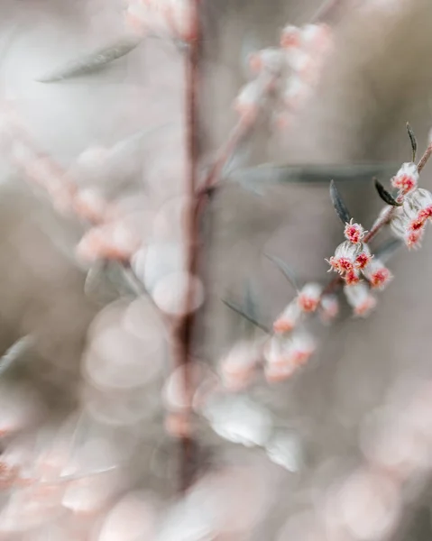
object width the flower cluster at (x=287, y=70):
10 millimetres
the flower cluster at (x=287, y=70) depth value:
144 millimetres
